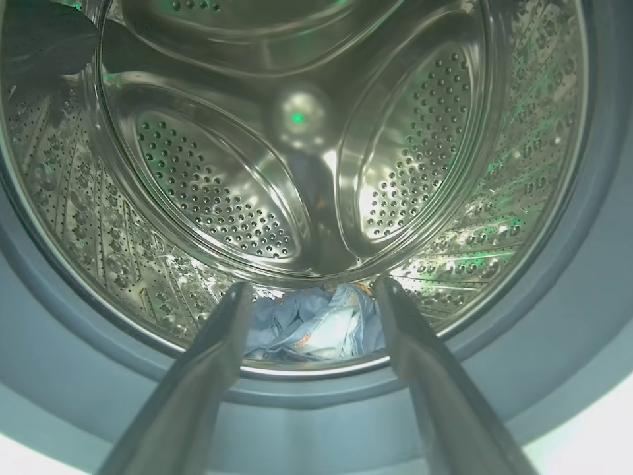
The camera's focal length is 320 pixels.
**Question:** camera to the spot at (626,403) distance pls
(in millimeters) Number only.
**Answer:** 158

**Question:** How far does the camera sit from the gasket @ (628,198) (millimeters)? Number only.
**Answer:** 132

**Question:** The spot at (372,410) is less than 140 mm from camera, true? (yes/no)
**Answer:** No

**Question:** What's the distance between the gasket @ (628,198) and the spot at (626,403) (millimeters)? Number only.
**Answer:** 114

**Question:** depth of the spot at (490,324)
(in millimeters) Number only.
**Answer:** 197

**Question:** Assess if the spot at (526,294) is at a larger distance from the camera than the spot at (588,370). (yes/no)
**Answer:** Yes

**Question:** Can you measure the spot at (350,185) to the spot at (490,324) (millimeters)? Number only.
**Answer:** 292

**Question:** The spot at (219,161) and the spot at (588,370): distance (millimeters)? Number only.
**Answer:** 429

